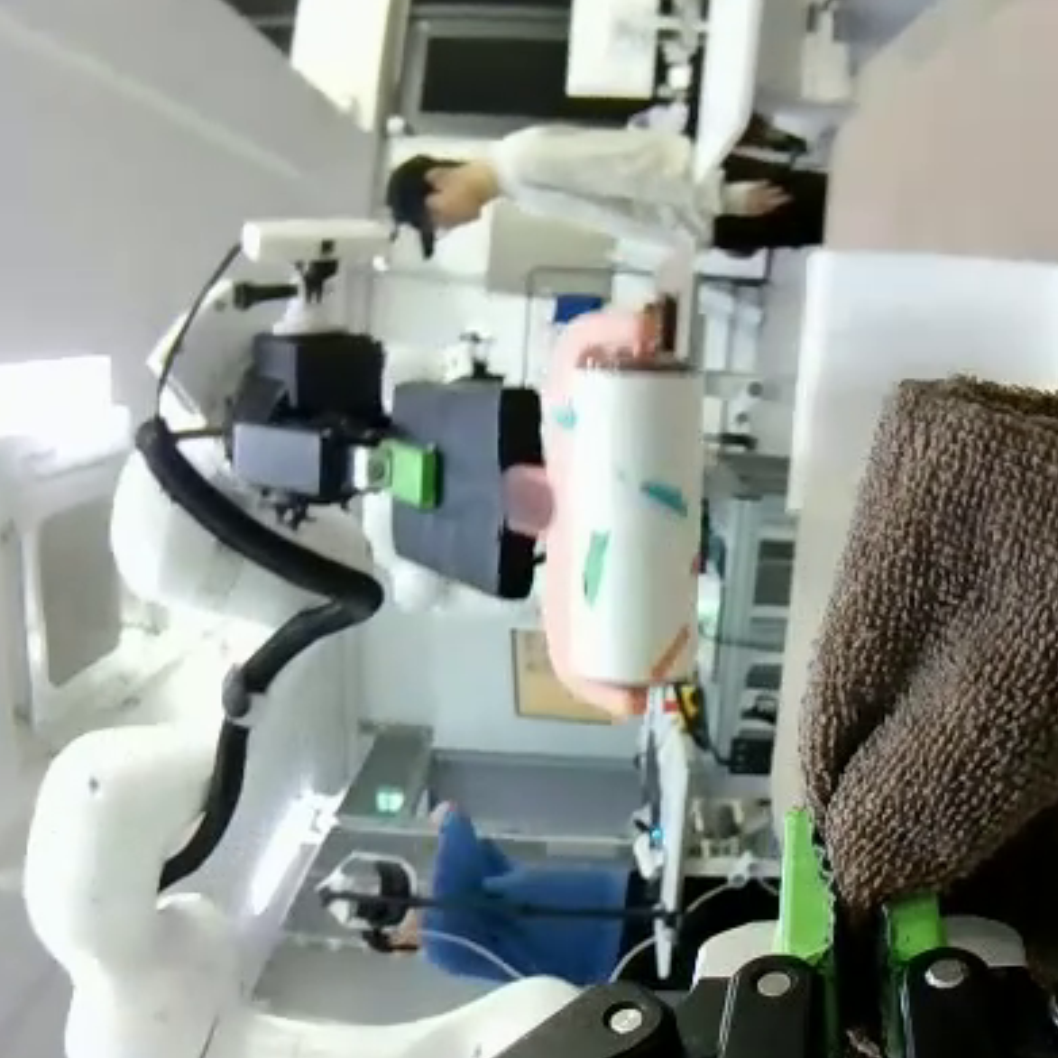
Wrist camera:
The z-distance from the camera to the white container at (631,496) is 29.4 cm.
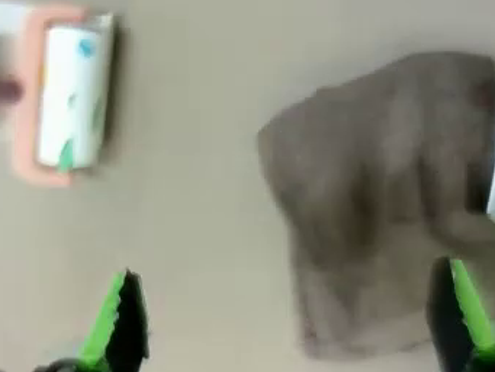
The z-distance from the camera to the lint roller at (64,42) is 36.1 cm.
